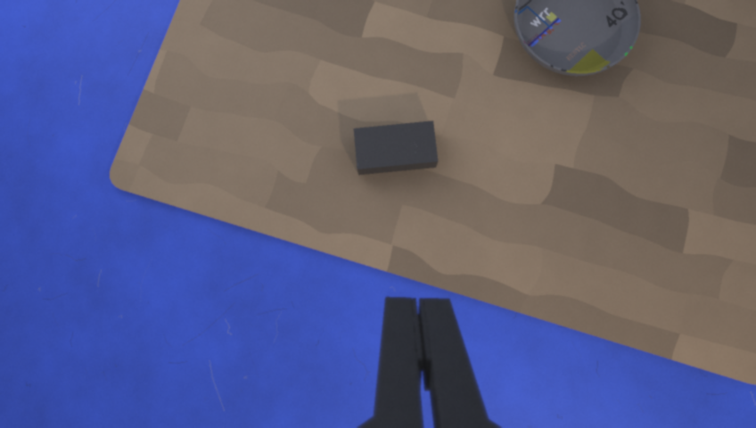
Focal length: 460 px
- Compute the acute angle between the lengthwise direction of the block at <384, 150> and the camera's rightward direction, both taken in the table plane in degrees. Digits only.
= 5
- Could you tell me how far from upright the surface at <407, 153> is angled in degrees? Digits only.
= 90
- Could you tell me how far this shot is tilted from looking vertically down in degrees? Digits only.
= 10
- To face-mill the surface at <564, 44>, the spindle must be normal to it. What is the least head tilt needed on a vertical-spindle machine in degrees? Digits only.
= 0
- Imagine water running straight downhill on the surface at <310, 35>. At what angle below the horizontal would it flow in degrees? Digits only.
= 0
